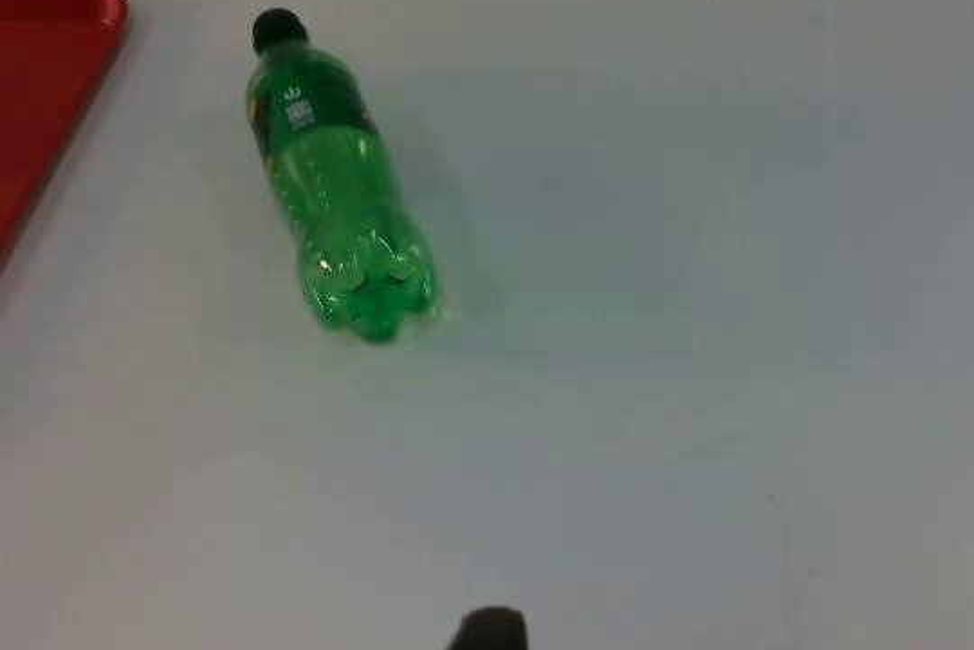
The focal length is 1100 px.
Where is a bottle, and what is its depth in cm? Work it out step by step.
Pixel: (367, 277)
Endpoints: (276, 197), (385, 150)
Apparent size = sqrt((385 - 276)**2 + (197 - 150)**2) = 119 px
True size ~ 5.8 cm
Depth = focal length * true size / apparent size = 1100 * 5.8 / 119 = 53.6 cm
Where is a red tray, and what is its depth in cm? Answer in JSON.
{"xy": [62, 17], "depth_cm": 70.5}
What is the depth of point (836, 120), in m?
0.626
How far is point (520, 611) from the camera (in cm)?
43.6
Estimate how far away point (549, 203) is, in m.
0.589
